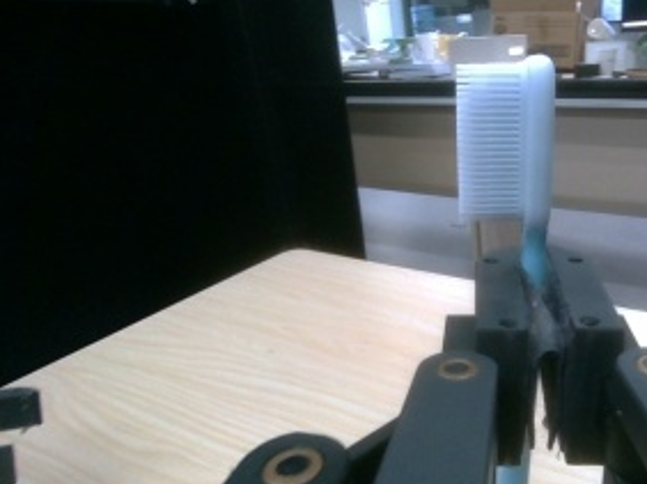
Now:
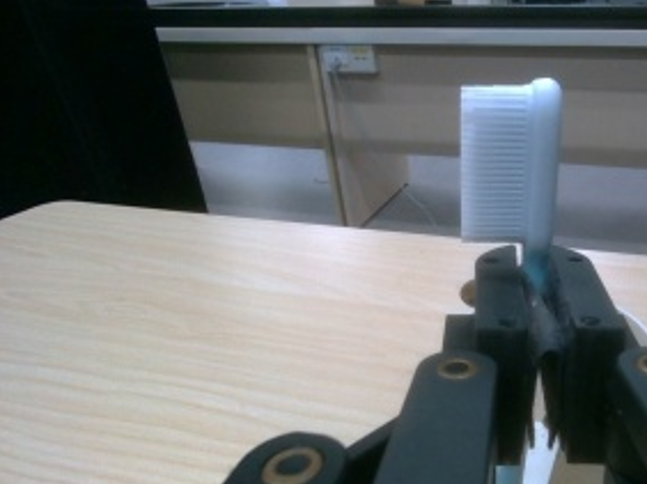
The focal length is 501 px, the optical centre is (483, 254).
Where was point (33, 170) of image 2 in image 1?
[241, 209]
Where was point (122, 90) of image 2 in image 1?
[314, 146]
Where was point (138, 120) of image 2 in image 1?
[323, 170]
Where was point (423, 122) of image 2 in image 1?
[563, 178]
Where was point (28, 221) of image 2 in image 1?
[279, 264]
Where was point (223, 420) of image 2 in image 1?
hidden
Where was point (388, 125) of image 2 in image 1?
hidden
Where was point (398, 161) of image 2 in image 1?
hidden
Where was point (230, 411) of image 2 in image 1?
hidden
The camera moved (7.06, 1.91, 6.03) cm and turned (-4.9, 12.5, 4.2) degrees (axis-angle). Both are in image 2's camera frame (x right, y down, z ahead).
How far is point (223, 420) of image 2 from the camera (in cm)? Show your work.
Same point in image 1: hidden, so can't triangulate
Estimated depth ≈ 27.6 cm
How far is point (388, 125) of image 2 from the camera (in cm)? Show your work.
Same point in image 1: hidden, so can't triangulate
Estimated depth ≈ 161.9 cm
